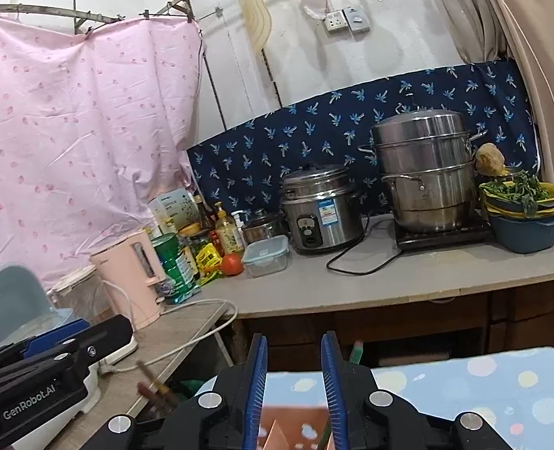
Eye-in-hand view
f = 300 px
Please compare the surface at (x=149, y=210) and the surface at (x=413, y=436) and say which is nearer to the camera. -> The surface at (x=413, y=436)
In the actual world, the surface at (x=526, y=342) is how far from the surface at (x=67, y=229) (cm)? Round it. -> About 139 centimetres
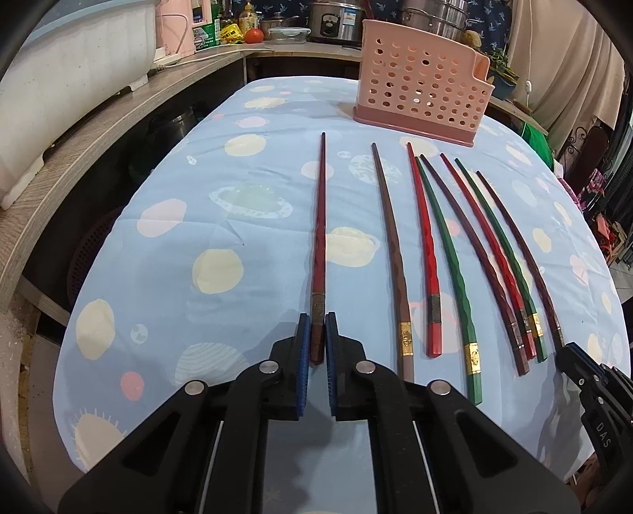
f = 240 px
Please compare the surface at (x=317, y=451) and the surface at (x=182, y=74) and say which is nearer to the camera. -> The surface at (x=317, y=451)
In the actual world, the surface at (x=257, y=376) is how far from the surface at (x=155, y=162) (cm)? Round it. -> About 60 centimetres
